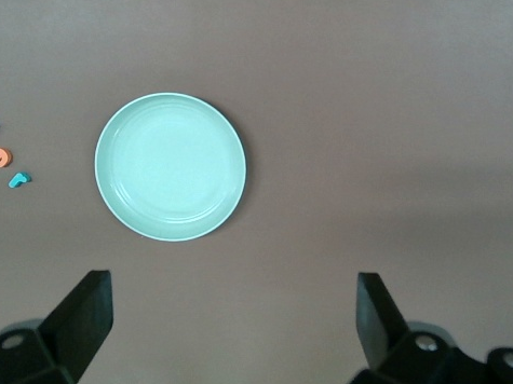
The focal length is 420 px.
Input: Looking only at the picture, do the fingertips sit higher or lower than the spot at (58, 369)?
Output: higher
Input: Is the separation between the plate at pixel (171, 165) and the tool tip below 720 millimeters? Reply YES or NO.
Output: YES
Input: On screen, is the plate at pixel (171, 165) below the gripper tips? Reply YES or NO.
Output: NO
